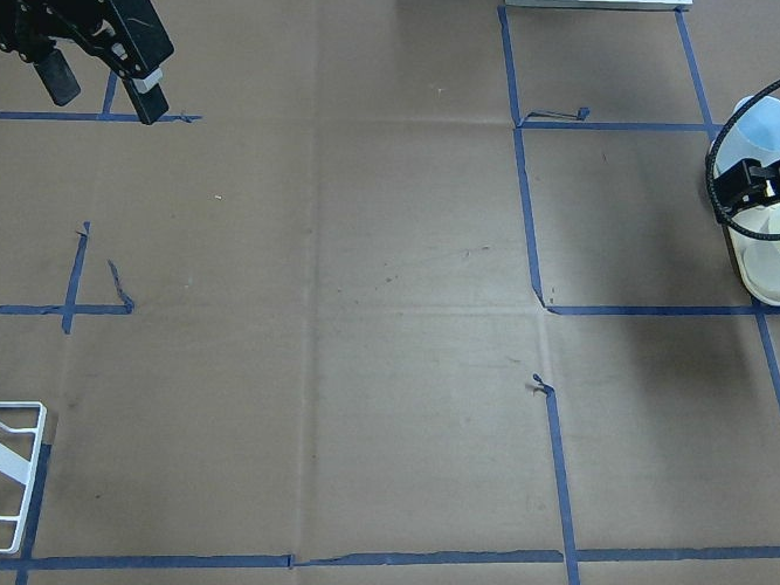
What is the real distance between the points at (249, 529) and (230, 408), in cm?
11.3
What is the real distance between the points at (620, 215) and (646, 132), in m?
0.12
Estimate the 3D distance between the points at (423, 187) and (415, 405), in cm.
25.1
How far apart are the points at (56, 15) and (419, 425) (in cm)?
50.8
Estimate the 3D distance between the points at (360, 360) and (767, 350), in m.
0.43
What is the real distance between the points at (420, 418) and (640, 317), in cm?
26.2
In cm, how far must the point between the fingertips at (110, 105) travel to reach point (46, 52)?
6.0
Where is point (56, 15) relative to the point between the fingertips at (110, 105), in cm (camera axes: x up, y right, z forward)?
4.9, -0.9, -7.6
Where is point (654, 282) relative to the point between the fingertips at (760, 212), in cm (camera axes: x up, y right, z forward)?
-7.9, -8.7, 6.2
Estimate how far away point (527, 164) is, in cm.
95.5
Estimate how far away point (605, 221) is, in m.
0.92
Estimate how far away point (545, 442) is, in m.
0.80
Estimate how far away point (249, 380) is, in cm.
81.2
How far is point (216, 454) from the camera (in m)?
0.78
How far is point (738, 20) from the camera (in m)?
1.09
